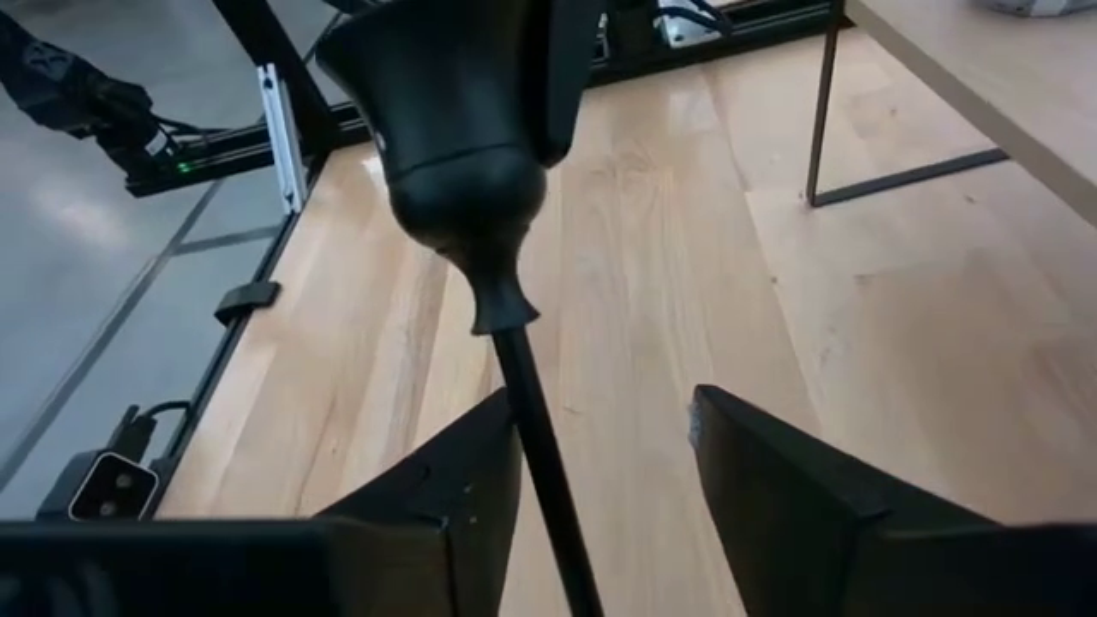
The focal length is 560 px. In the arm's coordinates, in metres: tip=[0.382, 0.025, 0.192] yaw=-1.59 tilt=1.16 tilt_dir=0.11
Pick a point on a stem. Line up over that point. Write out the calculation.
Stem: at (527, 412)
Going straight down, the gripper lands at: (606, 407)
Offset right in the image ≈ -0.010 m
Offset up in the image ≈ -0.012 m
Image right, in the arm's axes = (cos(yaw), sin(yaw)) = (cos(-1.59), sin(-1.59)) = (-0.019, -1.000)
Image up, in the arm's axes = (-sin(yaw), cos(yaw)) = (1.000, -0.019)
Move = offset right * image right + offset up * image up = -0.010 * (-0.019, -1.000) + (-0.012) * (1.000, -0.019) = (-0.012, 0.010) m
New position = tip + move = (0.382, 0.025) + (-0.012, 0.010) = (0.370, 0.035) m
Length of the move = sqrt((-0.012)^2 + 0.010^2) = 0.016 m
Lined up before moving (within 0.02 m)? 0.016 < 0.02, so yes
